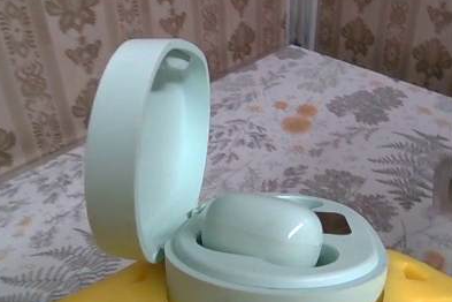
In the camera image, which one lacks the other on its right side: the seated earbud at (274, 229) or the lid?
the seated earbud
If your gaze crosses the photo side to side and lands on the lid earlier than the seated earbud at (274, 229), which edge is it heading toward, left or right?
right
